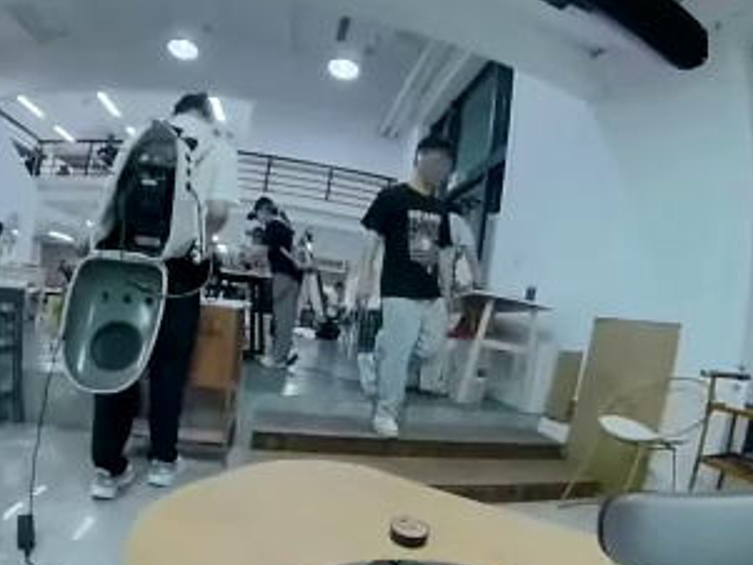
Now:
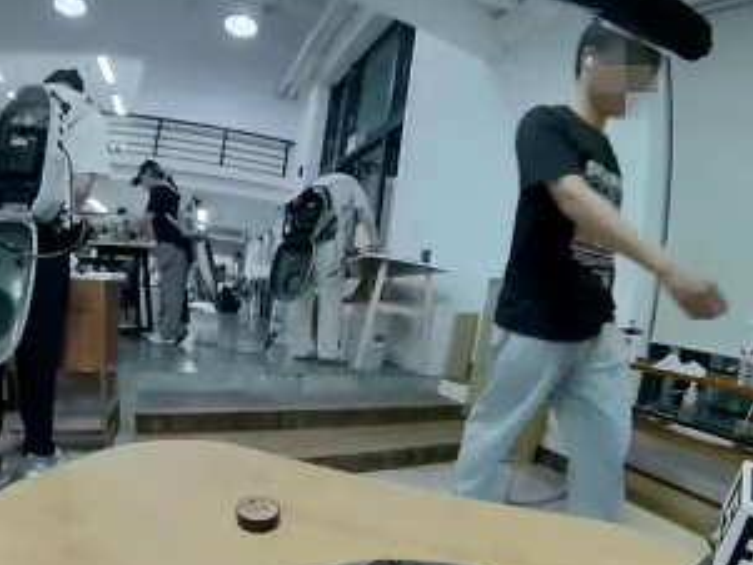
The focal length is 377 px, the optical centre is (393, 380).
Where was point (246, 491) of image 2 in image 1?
[392, 510]
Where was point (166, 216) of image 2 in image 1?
[280, 249]
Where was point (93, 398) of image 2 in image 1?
[215, 413]
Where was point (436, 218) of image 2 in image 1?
[539, 255]
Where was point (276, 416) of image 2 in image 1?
[384, 443]
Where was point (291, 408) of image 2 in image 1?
[398, 436]
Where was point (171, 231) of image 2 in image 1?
[285, 263]
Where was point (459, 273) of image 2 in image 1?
[561, 312]
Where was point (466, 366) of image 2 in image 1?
[568, 405]
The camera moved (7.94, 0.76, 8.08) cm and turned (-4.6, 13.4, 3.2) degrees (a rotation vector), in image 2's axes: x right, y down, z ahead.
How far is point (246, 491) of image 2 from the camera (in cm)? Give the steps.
In image 1: (392, 510)
Lens distortion: too large to triangulate
Depth ≈ 50.9 cm
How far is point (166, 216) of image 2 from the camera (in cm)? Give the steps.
In image 1: (280, 249)
Lens distortion: too large to triangulate
Depth ≈ 245.1 cm
